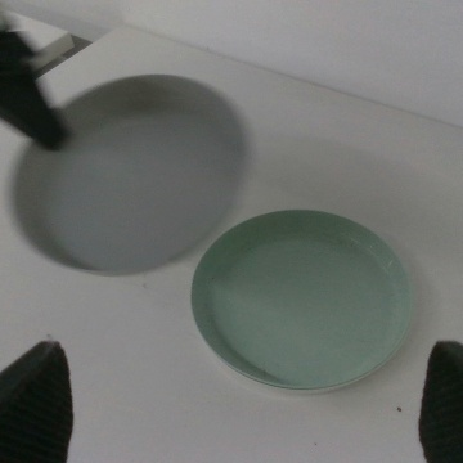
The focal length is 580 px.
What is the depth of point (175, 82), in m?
0.46
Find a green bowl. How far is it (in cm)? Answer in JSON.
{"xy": [300, 297], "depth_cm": 50.7}
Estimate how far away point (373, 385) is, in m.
0.45
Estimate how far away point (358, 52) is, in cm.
66.0
